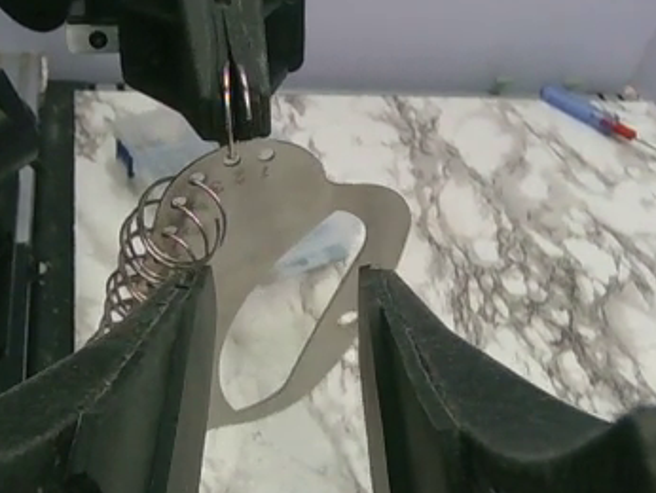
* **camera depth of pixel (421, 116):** 81.6 cm
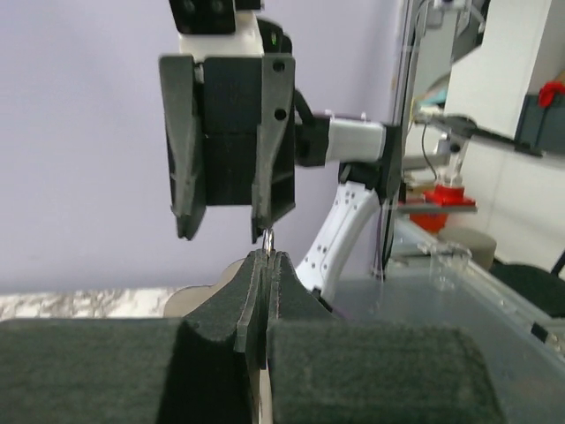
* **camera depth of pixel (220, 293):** 9.6 cm
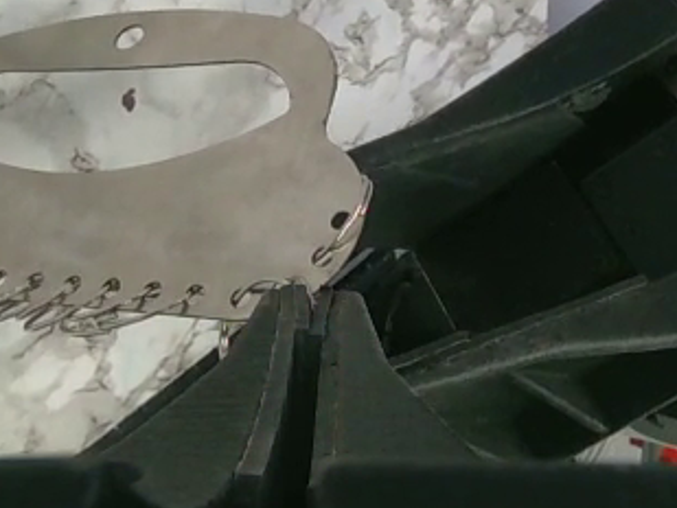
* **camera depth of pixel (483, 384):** 18.5 cm
